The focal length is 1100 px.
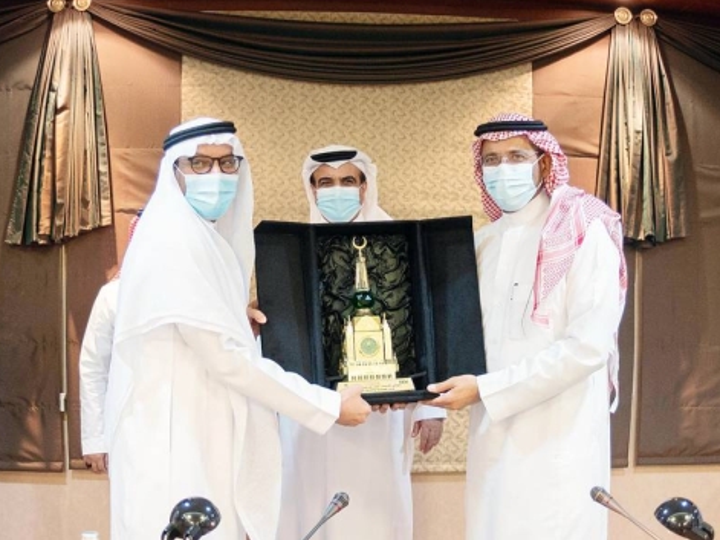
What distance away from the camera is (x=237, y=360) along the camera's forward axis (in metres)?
2.98

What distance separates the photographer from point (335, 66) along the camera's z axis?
4755 mm

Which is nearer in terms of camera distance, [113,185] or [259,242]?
[259,242]

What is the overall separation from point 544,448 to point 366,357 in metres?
0.58

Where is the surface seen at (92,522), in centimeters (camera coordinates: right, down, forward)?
(-114, 107, 472)

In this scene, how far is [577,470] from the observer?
313 cm

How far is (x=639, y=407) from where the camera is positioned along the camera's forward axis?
4.88m

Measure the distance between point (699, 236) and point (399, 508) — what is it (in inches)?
84.7

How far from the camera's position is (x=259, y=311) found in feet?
10.8

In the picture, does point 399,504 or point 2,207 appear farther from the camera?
point 2,207

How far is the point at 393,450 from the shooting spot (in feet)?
11.8

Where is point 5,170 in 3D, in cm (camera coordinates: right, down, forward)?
(-150, -42, 471)

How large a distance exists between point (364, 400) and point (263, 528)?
45 centimetres

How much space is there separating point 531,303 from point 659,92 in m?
2.01

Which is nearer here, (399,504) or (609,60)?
(399,504)

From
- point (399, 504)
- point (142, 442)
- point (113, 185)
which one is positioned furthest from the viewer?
point (113, 185)

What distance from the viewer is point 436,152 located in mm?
4851

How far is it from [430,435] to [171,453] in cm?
104

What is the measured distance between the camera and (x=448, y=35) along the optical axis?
4786 mm

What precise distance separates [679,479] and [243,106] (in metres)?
2.56

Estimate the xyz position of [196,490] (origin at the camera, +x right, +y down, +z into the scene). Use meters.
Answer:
(-0.44, 0.59, 2.94)

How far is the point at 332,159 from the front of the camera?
3.71 meters

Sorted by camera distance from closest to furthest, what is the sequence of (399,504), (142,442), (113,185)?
1. (142,442)
2. (399,504)
3. (113,185)
